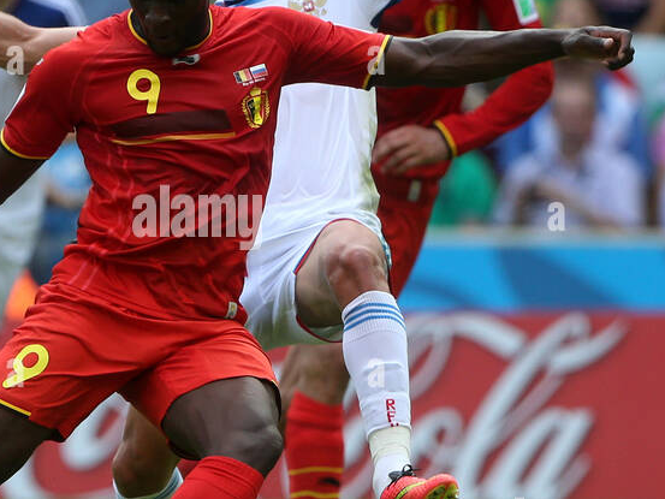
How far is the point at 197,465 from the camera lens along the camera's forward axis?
247 inches

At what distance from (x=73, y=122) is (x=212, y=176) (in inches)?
16.8

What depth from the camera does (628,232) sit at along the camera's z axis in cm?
1369

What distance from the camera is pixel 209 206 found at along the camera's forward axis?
6485 mm

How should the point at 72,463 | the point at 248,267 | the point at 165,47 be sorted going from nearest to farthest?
the point at 165,47 → the point at 248,267 → the point at 72,463

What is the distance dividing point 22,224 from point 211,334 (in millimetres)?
4521

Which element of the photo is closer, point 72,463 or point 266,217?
point 266,217

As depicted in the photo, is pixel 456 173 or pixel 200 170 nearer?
pixel 200 170

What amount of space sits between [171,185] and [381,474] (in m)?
1.07

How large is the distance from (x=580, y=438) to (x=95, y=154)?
21.5 ft

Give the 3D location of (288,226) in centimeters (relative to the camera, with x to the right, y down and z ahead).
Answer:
(-15, -8, 758)

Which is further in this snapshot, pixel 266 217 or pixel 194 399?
pixel 266 217

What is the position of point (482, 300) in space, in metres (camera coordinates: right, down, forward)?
(0.87, 0.29, 13.23)

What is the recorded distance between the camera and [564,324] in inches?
499

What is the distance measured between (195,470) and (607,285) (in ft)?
24.2

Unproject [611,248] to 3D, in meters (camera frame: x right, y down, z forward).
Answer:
(1.61, -0.01, 13.34)

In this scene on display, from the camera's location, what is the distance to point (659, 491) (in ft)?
41.5

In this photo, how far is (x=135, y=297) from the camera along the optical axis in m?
6.50

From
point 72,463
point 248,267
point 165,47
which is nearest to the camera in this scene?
point 165,47

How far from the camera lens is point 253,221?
6.64 metres

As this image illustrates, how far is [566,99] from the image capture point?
1394 cm

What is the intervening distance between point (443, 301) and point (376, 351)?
6.27 m

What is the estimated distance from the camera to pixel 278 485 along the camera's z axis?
1276 centimetres
